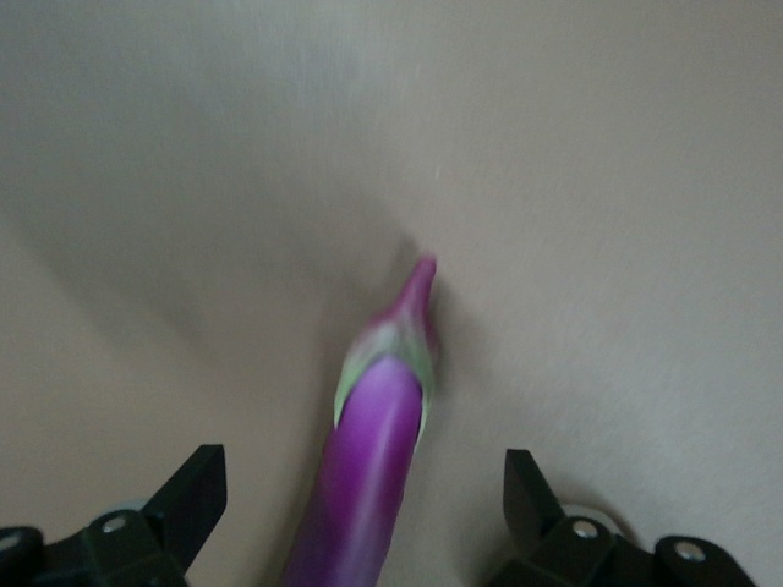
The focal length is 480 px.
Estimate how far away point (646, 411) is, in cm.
20.0
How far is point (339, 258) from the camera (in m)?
0.203
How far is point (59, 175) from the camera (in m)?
0.208
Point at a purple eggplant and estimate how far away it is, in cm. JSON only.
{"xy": [384, 388], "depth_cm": 16.7}
